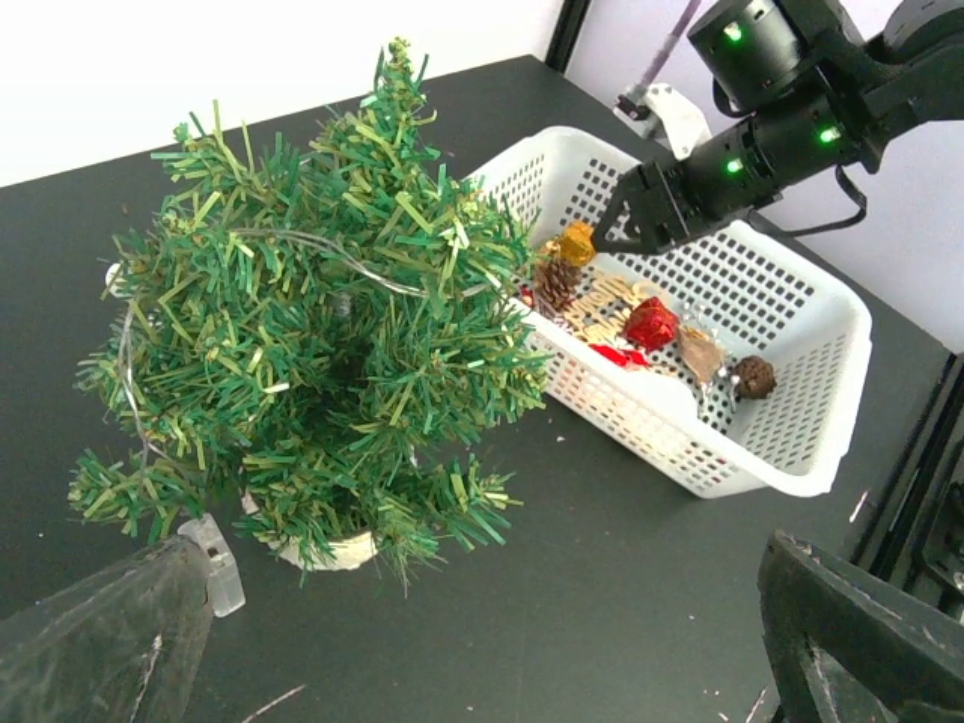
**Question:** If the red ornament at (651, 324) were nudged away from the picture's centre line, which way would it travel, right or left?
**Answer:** right

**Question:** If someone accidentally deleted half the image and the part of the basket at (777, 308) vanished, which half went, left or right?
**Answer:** right

